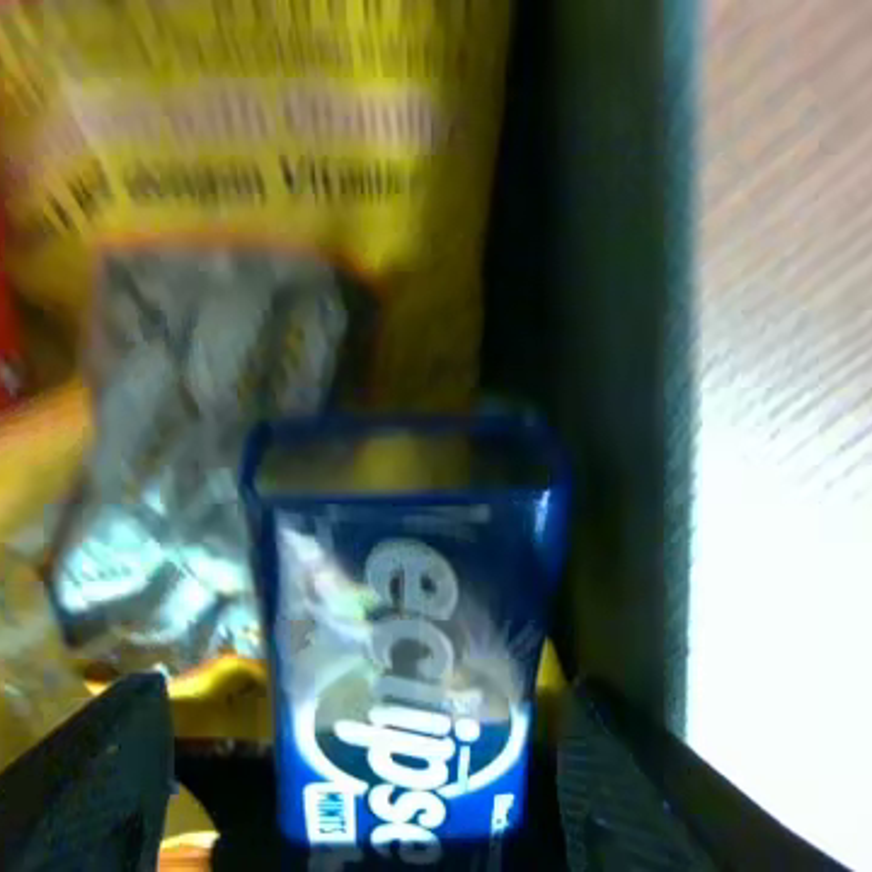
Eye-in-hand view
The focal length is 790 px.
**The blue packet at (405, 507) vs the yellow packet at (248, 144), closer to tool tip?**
The blue packet.

